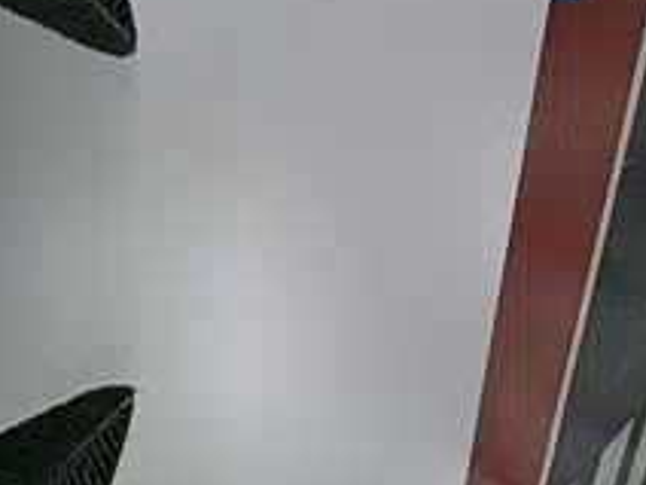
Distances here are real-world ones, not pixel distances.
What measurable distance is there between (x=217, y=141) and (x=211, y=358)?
9.7 cm

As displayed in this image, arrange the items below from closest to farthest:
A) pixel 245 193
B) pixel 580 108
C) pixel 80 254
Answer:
pixel 80 254
pixel 245 193
pixel 580 108

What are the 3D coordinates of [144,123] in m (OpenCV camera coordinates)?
(-0.061, -0.042, 0.236)

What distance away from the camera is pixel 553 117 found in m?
2.232

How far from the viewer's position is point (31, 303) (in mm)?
232

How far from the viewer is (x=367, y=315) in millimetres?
369

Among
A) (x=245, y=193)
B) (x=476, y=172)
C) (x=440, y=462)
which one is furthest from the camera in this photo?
(x=440, y=462)

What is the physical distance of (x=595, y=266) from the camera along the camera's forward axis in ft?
9.723

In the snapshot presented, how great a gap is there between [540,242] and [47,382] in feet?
8.034

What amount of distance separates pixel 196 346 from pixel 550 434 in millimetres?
3354

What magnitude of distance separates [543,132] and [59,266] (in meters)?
2.199

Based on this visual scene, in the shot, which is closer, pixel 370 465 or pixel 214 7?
pixel 214 7

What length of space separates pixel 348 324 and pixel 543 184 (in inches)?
85.06

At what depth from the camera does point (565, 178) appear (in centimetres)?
246.7

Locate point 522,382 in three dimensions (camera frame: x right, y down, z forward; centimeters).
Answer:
(88.2, 61.7, 284.8)

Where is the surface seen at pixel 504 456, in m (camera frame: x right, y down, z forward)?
(0.836, 0.979, 2.984)

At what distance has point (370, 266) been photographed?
355 millimetres

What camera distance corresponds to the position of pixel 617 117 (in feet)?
8.689

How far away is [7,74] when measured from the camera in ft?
0.659

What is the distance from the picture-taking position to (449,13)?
33.0 cm

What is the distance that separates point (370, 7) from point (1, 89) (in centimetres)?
15.7

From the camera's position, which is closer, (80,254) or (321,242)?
(80,254)

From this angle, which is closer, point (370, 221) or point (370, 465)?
point (370, 221)
